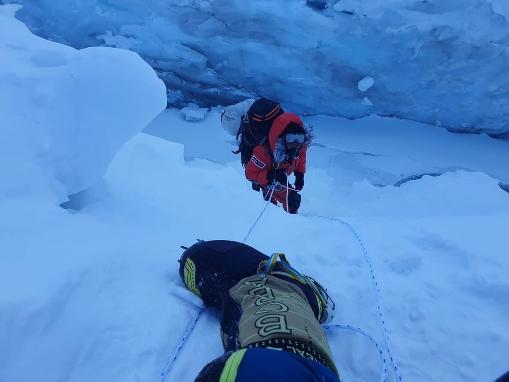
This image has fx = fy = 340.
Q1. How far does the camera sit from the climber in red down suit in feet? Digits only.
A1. 9.3

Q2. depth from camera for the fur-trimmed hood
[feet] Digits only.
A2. 9.1

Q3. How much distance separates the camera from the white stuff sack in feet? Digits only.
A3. 10.0

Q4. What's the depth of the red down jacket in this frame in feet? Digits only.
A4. 9.2

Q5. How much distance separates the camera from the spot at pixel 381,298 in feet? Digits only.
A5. 5.3

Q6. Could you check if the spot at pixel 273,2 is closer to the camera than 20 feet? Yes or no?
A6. Yes

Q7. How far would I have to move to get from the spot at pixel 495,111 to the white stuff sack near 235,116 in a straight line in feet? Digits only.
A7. 10.9

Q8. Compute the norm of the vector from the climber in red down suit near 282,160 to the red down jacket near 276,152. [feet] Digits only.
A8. 0.3

